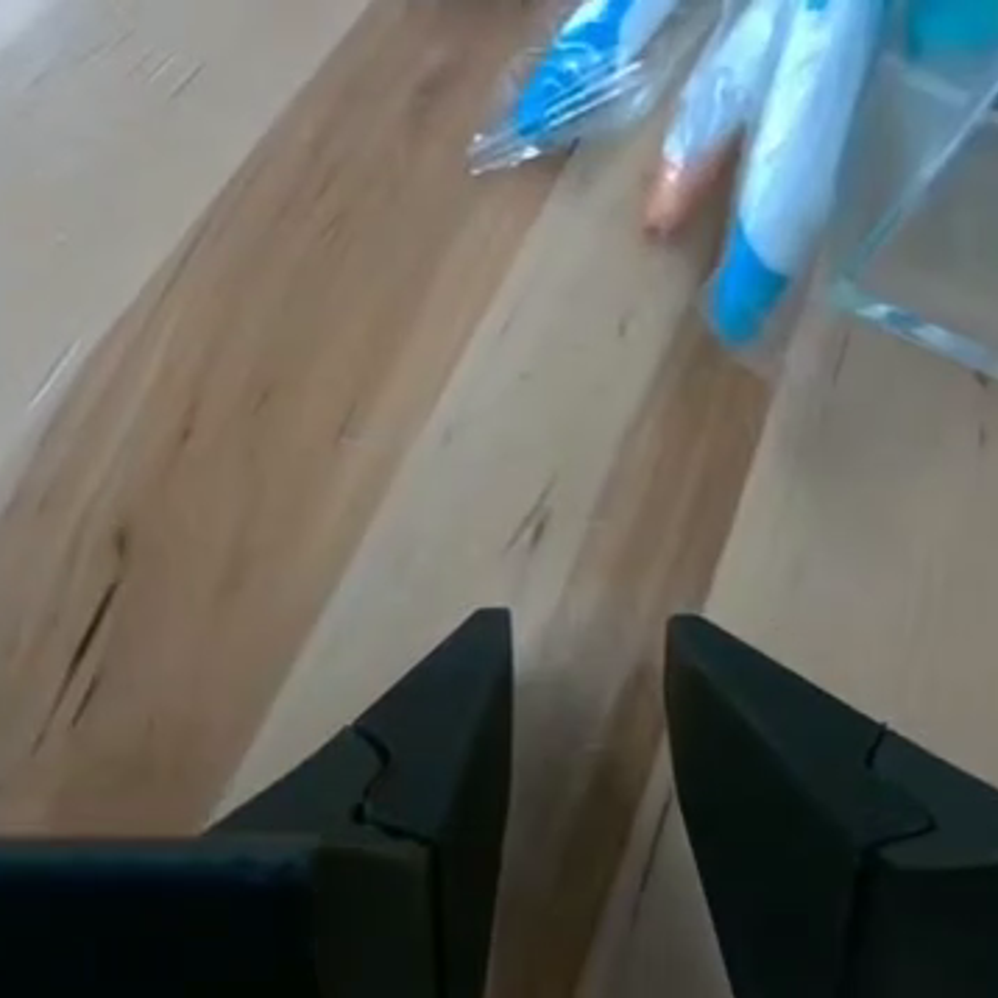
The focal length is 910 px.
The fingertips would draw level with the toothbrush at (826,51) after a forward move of 1.9 in.
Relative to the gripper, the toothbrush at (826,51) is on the right.
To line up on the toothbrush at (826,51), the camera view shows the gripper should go up.
